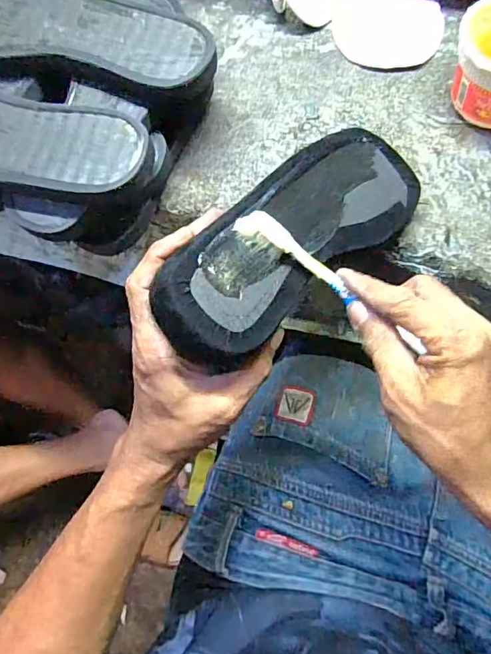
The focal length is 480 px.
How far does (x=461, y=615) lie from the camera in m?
0.46

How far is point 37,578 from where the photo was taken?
0.36 m

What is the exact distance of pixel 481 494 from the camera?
272 millimetres

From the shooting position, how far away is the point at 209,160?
452mm

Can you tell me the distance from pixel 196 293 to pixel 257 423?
0.28 m

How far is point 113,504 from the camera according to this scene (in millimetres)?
341

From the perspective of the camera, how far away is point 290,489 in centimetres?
50.5

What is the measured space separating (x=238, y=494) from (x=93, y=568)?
0.635 feet

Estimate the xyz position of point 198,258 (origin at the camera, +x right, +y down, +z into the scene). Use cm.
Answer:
(-2.8, -4.3, 29.2)

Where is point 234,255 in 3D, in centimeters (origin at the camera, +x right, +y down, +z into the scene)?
(-0.6, -4.7, 30.3)

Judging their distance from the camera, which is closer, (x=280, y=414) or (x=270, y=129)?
(x=270, y=129)

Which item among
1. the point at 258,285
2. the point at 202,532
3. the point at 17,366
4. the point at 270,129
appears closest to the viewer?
the point at 258,285

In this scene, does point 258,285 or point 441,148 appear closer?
point 258,285

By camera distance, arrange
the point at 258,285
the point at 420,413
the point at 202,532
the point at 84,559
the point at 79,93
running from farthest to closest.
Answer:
the point at 202,532, the point at 79,93, the point at 84,559, the point at 258,285, the point at 420,413

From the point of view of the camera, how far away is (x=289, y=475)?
51.0 cm

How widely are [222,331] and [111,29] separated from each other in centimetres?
28.5

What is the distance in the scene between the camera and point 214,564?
495 mm

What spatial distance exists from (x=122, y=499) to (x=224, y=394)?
0.321ft

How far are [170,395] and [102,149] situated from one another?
0.19m

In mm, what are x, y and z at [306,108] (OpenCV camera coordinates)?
(60, -219, 453)

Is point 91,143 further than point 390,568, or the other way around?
point 390,568

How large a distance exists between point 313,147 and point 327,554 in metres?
0.38

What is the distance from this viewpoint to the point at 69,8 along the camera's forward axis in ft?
1.28
